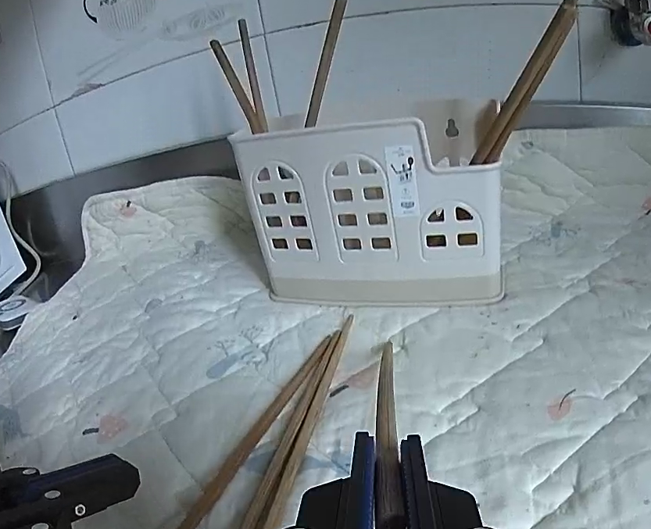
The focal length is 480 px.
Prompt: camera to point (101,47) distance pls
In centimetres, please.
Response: 52.9 cm

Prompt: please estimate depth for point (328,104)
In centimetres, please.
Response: 51.6 cm

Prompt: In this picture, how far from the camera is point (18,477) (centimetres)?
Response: 16.9 cm

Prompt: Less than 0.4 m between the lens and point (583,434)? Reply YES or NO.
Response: YES

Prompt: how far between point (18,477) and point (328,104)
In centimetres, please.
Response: 46.1 cm

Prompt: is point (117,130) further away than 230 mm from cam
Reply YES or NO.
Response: YES

